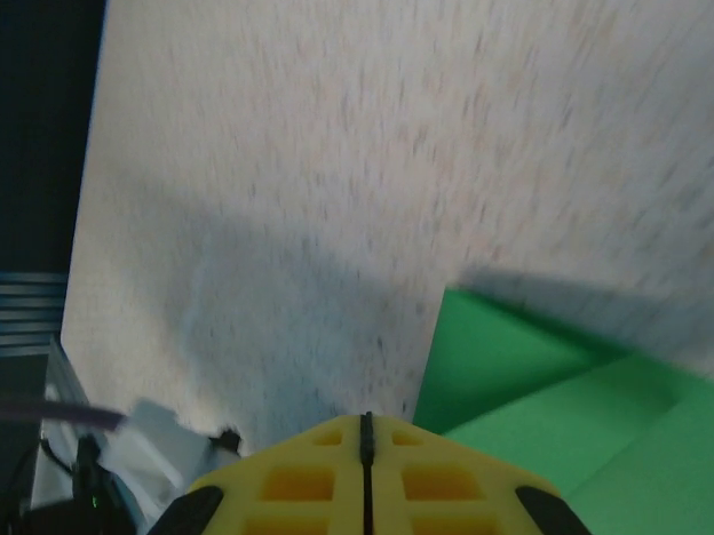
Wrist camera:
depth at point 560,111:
14.9 cm
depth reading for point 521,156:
15.8 cm
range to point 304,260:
24.2 cm
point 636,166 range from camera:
13.3 cm
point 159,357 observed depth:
37.1 cm
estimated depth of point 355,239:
21.5 cm
